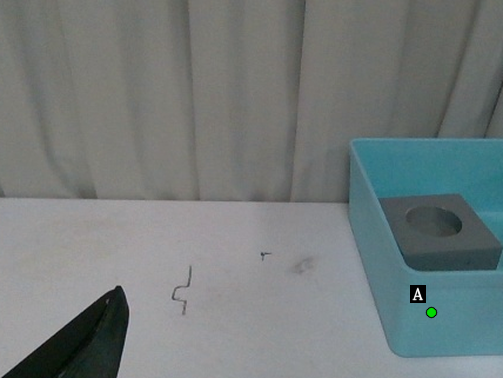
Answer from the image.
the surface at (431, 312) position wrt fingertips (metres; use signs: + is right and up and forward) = [0.120, -0.192, 0.193]
